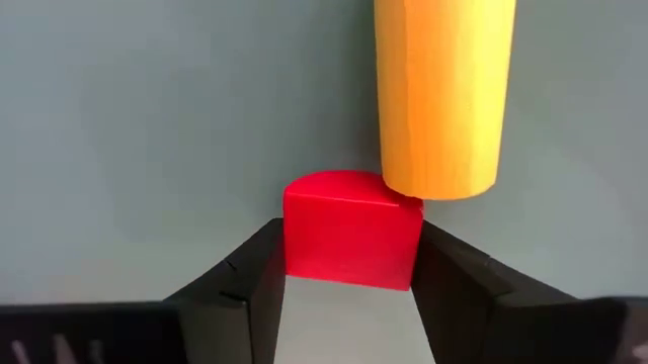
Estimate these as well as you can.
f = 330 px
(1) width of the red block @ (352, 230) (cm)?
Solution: About 3.8 cm, judging by the image.
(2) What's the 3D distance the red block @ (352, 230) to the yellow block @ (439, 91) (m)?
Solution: Looks like 0.043 m.
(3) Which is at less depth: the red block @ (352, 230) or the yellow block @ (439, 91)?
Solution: The yellow block, it seems.
